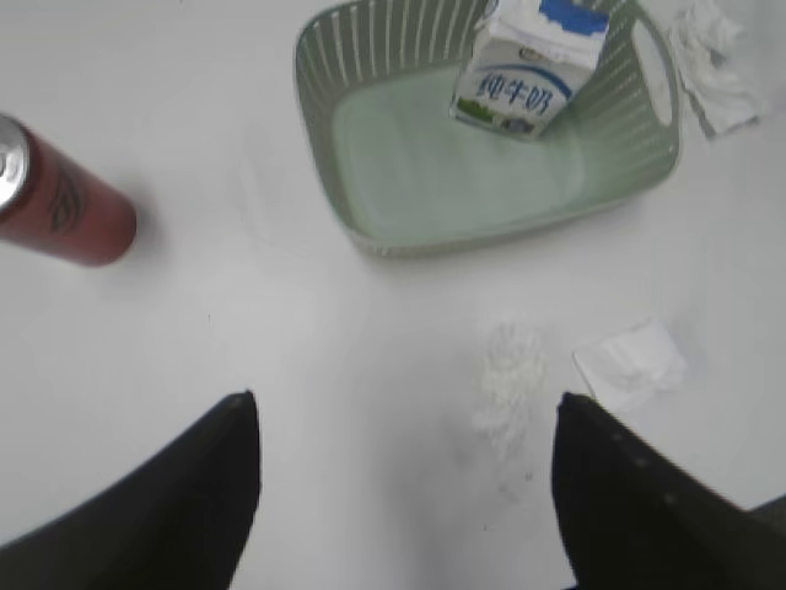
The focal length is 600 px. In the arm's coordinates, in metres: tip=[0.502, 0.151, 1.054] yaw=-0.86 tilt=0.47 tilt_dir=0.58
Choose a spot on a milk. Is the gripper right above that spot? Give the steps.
Milk: pixel (536, 52)
Spot straight below the gripper: (369, 371)
Error right in the picture ~ 0.089 m
Error up in the picture ~ 0.183 m
Picture right, in the arm's axes = (cos(yaw), sin(yaw)) = (cos(-0.86), sin(-0.86)) = (0.652, -0.758)
Picture up, in the arm's axes = (-sin(yaw), cos(yaw)) = (0.758, 0.652)
Move = error right * picture right + error up * picture up = 0.089 * (0.652, -0.758) + 0.183 * (0.758, 0.652) = (0.197, 0.052) m
Goal = tip + move = (0.502, 0.151) + (0.197, 0.052) = (0.699, 0.203) m
Distance to move = sqrt(0.197**2 + 0.052**2) = 0.204 m
Lined up (within 0.02 m)? 0.204 >= 0.02, so no
